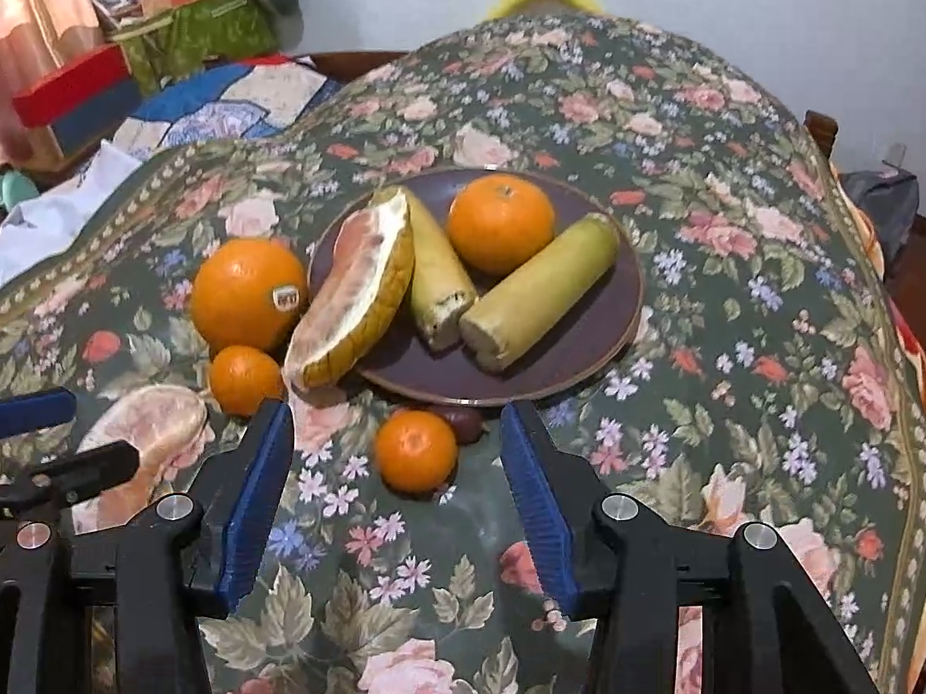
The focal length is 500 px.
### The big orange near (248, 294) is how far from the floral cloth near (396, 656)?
About 17.5 centimetres.

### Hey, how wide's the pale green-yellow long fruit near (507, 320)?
About 3.3 centimetres.

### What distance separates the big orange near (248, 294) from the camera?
About 23.6 centimetres.

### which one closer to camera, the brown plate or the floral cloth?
The floral cloth.

